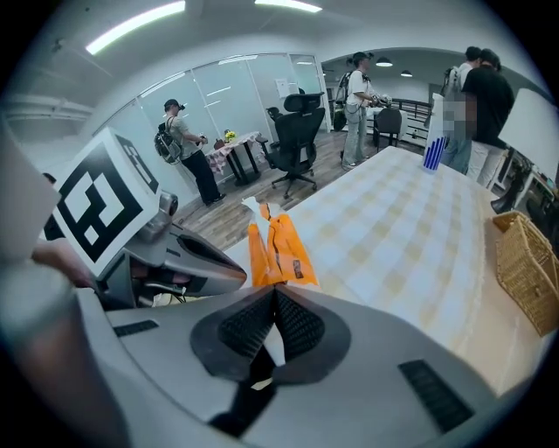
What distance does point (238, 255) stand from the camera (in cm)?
24.3

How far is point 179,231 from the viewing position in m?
0.12

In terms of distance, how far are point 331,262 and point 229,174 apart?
2.67 metres

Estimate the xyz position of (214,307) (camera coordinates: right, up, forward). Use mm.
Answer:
(-39, -50, 67)

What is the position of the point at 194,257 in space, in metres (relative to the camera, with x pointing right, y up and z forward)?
(-0.078, -0.031, 0.107)

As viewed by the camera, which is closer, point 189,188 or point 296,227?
point 296,227

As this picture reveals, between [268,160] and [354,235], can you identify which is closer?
[354,235]

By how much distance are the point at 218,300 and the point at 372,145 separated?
303.0 cm

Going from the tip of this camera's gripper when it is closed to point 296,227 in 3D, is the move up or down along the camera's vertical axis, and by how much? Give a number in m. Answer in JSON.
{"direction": "up", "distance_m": 0.046}

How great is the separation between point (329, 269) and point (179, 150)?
2112 mm

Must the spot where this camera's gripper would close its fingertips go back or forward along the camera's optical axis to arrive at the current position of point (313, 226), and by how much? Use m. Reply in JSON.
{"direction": "forward", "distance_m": 0.142}

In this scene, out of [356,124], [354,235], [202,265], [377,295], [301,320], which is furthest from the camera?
[356,124]

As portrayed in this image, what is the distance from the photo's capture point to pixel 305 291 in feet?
0.31

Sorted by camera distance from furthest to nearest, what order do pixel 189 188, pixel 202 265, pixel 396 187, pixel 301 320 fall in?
pixel 189 188 → pixel 396 187 → pixel 202 265 → pixel 301 320

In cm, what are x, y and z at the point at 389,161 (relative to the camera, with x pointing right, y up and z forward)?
(36.5, 20.6, 34.2)

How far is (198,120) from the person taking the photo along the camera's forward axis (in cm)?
172.2

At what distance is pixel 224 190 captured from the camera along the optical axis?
7.224 feet

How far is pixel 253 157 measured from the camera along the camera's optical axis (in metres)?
2.37

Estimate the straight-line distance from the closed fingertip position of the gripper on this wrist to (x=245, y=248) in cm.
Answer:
15.5

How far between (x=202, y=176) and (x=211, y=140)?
859 millimetres

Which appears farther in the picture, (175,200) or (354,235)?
(354,235)

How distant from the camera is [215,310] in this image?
2.53 inches

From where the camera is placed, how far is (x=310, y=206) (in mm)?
291

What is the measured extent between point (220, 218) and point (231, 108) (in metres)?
2.05

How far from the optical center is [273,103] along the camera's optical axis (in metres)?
2.19

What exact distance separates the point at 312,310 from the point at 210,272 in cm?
9.3

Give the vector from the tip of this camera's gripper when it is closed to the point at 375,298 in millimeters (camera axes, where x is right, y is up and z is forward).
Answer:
(127, -42, 25)
